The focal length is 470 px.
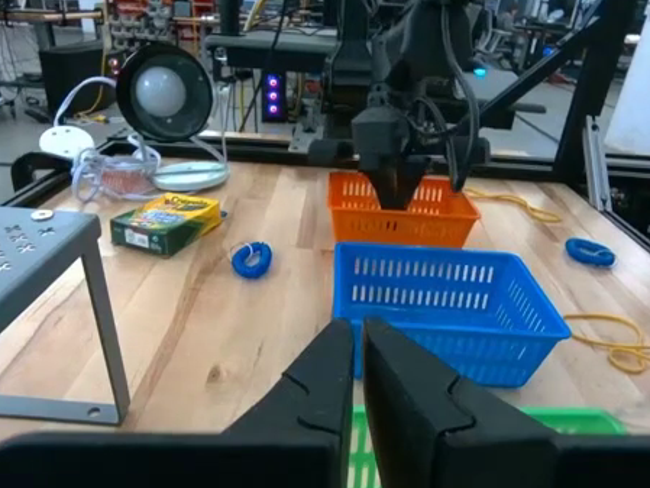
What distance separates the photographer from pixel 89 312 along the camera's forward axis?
377mm

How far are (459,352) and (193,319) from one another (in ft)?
0.683

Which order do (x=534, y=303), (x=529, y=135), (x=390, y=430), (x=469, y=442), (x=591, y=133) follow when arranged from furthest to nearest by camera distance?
(x=529, y=135)
(x=591, y=133)
(x=534, y=303)
(x=390, y=430)
(x=469, y=442)

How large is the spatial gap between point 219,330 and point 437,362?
309mm

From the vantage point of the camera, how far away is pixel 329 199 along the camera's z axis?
1.646 ft

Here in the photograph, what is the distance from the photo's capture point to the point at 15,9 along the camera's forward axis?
3.580 m

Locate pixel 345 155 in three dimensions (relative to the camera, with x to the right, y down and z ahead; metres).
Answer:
(0.022, -0.096, 0.514)

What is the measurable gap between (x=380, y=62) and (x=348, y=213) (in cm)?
15.6

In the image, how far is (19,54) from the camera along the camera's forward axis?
4.020m

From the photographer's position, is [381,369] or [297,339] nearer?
[381,369]

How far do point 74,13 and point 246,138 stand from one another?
462.8cm

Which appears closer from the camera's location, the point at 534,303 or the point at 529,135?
the point at 534,303

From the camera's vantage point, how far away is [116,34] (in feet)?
17.769

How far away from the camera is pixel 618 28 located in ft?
2.166

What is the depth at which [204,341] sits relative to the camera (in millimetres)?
355

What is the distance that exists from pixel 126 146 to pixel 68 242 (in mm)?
582

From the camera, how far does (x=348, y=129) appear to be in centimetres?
73.2

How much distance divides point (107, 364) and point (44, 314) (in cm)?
15.3

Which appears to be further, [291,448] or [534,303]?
[534,303]

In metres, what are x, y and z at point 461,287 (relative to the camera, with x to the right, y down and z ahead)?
(0.115, 0.037, 0.397)

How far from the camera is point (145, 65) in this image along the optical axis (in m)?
0.524

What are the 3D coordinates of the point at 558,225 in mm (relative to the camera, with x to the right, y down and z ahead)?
(296, -24, 601)

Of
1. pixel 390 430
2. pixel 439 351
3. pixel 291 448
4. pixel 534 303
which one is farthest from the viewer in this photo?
pixel 534 303
